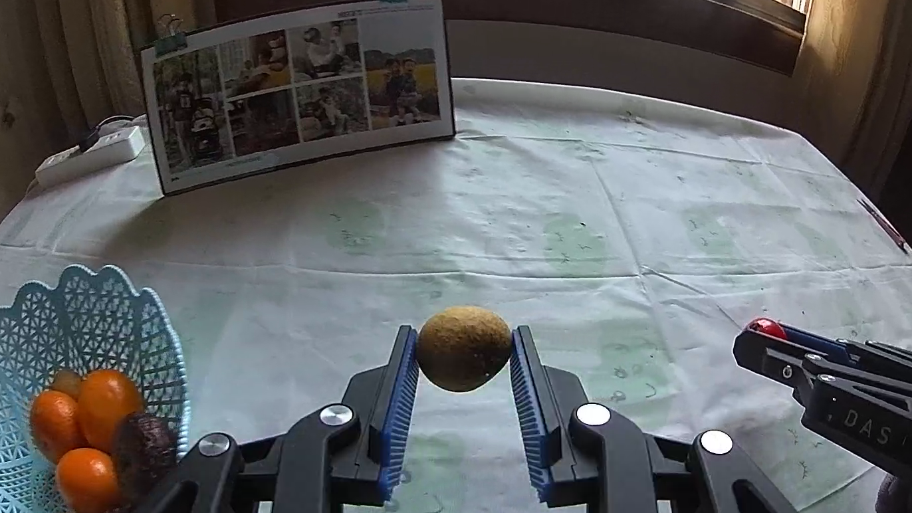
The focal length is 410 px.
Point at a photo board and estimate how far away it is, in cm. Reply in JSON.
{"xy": [300, 94], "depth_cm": 33.4}
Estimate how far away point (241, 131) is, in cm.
32.4
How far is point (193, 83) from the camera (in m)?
0.291
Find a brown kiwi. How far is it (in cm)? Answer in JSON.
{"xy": [464, 347], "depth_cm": 10.9}
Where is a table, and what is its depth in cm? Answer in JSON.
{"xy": [599, 214], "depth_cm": 30.6}
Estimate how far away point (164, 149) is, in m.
0.300
